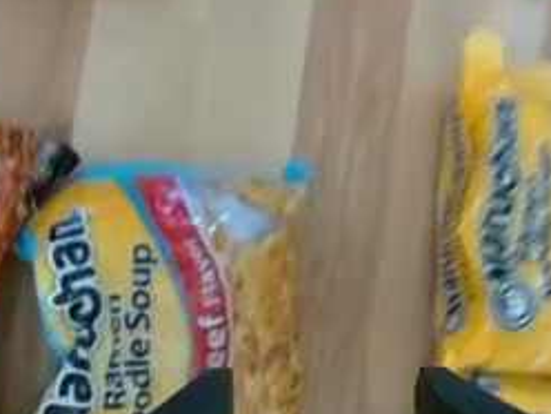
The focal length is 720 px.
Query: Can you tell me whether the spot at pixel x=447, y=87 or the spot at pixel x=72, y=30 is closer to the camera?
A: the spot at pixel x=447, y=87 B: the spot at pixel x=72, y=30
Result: B
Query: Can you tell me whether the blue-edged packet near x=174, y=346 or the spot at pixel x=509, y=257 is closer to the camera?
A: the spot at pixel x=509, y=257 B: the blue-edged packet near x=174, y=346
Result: B
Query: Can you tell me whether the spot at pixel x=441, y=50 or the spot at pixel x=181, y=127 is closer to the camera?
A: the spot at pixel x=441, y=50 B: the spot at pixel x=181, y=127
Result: B
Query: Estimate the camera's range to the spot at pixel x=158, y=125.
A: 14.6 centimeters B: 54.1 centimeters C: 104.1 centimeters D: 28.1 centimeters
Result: D
